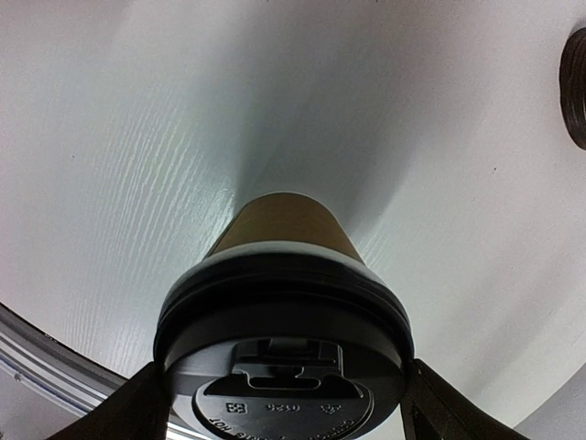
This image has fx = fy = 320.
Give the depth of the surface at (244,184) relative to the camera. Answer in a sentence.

The depth of the surface at (244,184) is 17.2 centimetres.

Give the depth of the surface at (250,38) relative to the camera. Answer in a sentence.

The depth of the surface at (250,38) is 14.1 centimetres.

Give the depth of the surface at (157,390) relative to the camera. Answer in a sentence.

The depth of the surface at (157,390) is 8.2 centimetres.

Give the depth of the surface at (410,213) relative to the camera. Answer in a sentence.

The depth of the surface at (410,213) is 17.9 centimetres.

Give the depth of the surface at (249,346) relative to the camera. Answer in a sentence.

The depth of the surface at (249,346) is 7.3 centimetres.

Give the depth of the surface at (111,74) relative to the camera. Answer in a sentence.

The depth of the surface at (111,74) is 14.6 centimetres.

